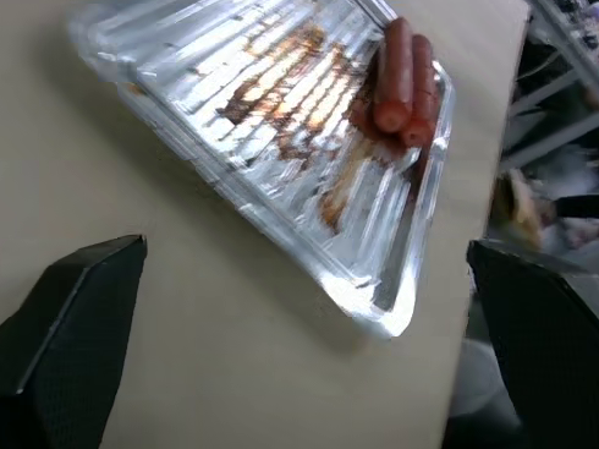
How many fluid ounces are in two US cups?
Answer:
Two US cups hold 16 US fluid ounces.
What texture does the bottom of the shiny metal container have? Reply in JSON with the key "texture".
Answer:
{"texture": "ridged"}
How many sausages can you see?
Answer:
There are two sausages.
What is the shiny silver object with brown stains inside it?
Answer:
It is an aluminum foil tray.
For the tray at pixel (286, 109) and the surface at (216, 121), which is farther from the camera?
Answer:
Looks like the tray at pixel (286, 109).
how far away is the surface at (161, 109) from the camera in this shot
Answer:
13.5 cm from the camera.
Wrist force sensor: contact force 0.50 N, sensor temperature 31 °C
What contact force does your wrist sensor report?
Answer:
0.50 N
